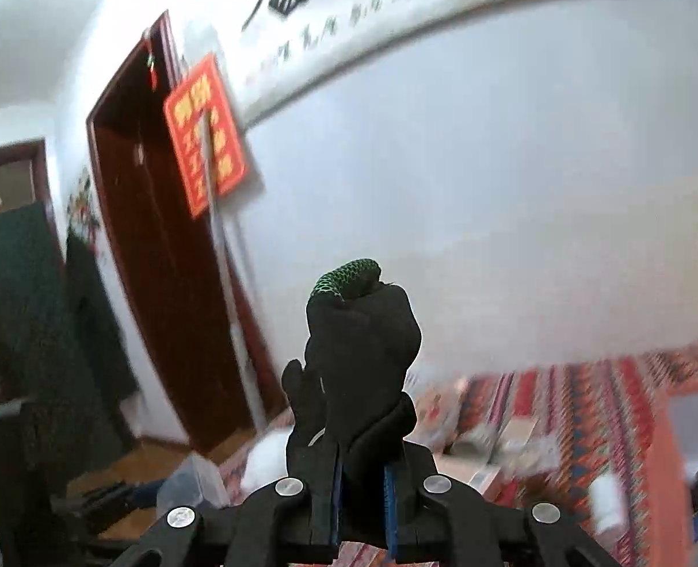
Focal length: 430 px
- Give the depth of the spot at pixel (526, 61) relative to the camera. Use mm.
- Roughly 600 mm from the viewpoint.
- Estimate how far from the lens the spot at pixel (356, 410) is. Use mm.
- I'd estimate 89 mm.
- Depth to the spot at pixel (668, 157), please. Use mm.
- Estimated at 517 mm.
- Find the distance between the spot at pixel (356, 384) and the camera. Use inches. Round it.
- About 4 in from the camera.
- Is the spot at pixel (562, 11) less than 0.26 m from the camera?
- Nope.
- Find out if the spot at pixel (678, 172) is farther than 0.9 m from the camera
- Nope.
